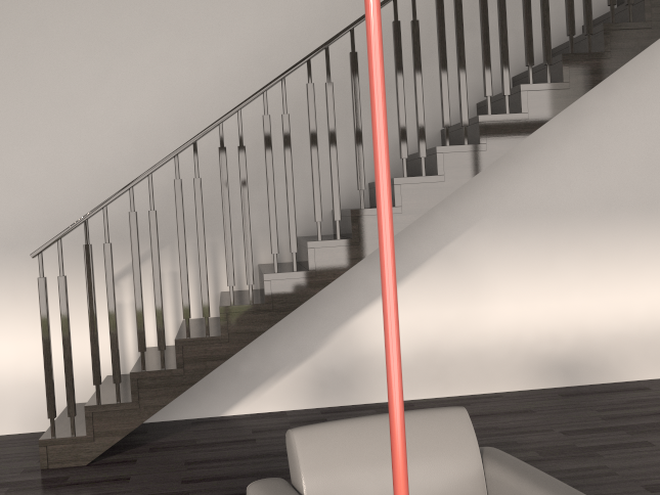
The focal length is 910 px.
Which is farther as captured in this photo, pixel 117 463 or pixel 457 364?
pixel 457 364

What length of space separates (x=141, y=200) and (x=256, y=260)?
90 centimetres

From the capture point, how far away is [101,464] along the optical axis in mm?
5375

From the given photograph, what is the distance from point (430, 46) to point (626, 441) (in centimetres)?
304

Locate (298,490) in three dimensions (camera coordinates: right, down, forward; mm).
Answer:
(-103, 793, 2968)

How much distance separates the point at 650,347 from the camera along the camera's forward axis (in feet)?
22.2

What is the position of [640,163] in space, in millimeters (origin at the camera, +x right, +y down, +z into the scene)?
(2302, -627, 6718)

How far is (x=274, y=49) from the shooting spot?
21.0 feet

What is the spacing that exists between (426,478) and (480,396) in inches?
143

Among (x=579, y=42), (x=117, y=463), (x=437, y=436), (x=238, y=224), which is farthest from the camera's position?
(x=238, y=224)

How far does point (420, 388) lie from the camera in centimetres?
660

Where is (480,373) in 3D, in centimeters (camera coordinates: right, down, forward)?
(110, 92, 665)

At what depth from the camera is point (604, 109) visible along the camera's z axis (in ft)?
21.9

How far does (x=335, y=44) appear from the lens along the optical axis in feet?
21.1

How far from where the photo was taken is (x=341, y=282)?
6.51m

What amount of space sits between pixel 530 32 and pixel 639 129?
161 cm

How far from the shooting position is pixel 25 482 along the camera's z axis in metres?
5.11

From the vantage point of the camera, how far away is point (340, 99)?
21.2 ft

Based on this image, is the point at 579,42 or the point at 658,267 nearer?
the point at 579,42

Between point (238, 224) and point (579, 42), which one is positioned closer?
point (579, 42)

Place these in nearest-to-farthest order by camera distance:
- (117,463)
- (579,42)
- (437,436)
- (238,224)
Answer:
(437,436) → (117,463) → (579,42) → (238,224)

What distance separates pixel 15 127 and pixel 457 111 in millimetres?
3102

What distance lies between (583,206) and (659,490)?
9.17 ft
